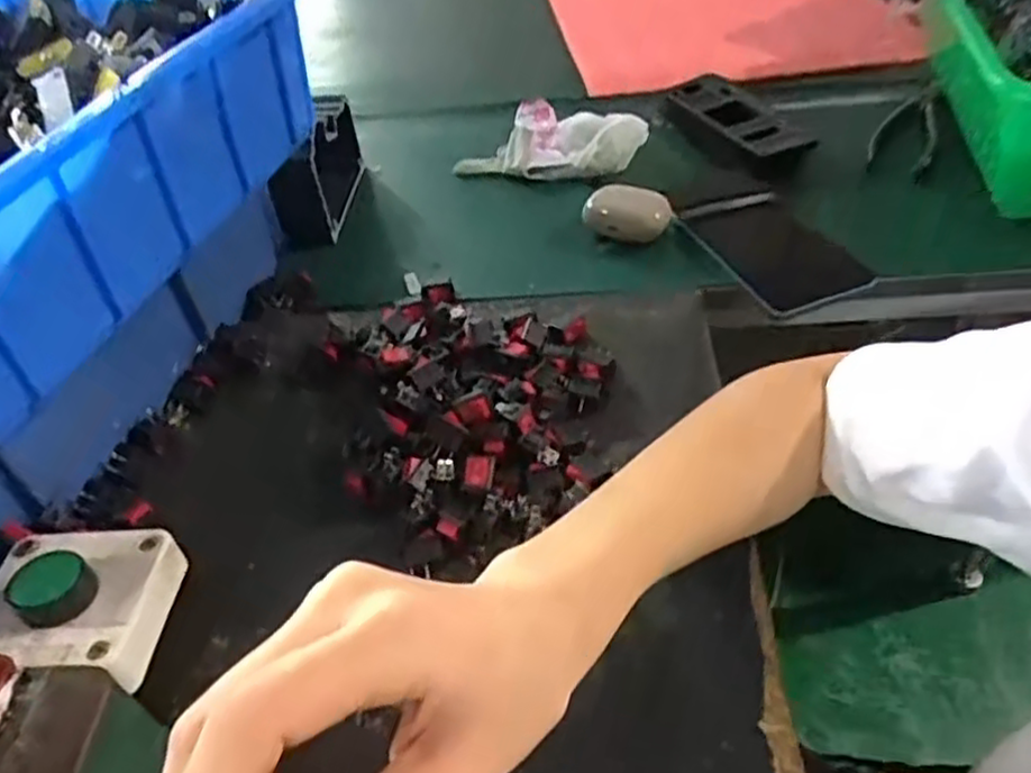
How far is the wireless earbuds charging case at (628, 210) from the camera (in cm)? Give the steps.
Endpoints: (584, 203), (671, 223)
Actual size ~ 6.2 cm
Size in pixels = sqrt((671 - 584)**2 + (223 - 203)**2) = 89 px
Focal length ~ 800 px
Distance = focal length * actual size / size in pixels = 800 * 6.2 / 89 = 55.7 cm
